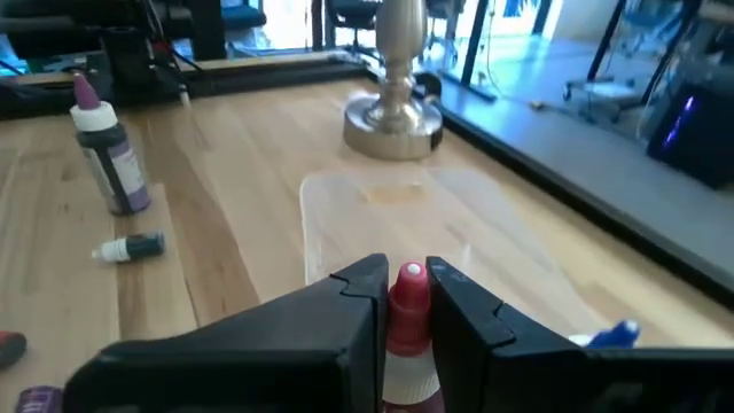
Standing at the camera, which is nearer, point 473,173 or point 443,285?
point 443,285

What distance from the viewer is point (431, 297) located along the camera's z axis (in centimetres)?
9.1

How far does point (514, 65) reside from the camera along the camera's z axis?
12.785 ft

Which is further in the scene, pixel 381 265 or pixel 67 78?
pixel 67 78

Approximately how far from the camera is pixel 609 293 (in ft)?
0.965

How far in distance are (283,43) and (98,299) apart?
3346 mm

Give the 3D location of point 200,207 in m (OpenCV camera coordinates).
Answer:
(-0.164, -0.002, 0.347)

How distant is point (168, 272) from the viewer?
0.280 m

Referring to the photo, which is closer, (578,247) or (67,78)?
(578,247)

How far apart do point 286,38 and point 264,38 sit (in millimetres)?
215

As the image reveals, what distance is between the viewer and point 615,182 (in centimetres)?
217.0

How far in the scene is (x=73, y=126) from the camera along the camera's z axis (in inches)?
17.90

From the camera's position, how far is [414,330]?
9.0cm

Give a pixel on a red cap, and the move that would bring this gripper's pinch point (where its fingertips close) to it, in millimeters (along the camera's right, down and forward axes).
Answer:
(408,301), offset (-3, 4, -20)

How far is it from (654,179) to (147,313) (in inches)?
107.14

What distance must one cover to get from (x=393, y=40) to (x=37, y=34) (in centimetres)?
63.2

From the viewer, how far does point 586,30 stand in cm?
438.4

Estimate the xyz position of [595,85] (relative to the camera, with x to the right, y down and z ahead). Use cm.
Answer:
(193.0, -108.0, 324.4)
